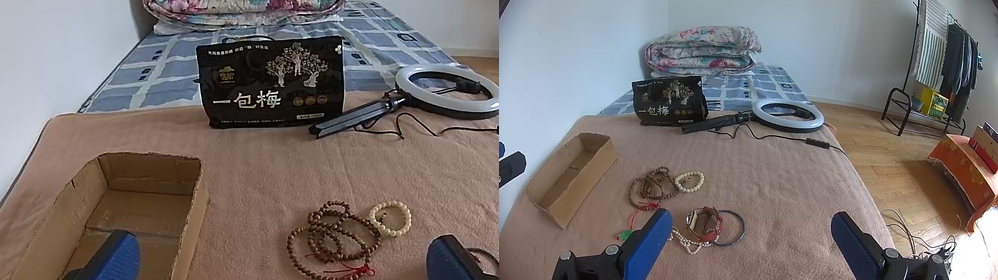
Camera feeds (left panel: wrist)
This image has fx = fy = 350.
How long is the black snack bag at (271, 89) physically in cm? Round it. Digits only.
24
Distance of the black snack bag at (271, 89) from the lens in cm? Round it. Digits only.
57
